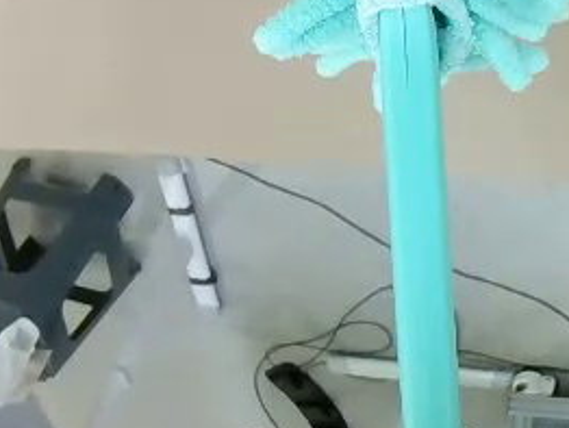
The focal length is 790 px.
In this photo, does pixel x=48, y=44 lie less than 0.3 m from the point the shot was taken from?
[A] No
[B] Yes
A
In this photo, does pixel x=489, y=420 lie less than 4 m from the point the shot was taken from?
[A] No
[B] Yes
B
In this photo, does pixel x=155, y=426 lie less than 4 m from the point the shot was taken from?
[A] No
[B] Yes
B
In this photo, does pixel x=172, y=94 lie less than 0.94 m from the point the shot was taken from?
[A] Yes
[B] No
A
In this photo, does pixel x=137, y=259 lie less than 1 m from the point the shot was taken from?
[A] Yes
[B] No
B
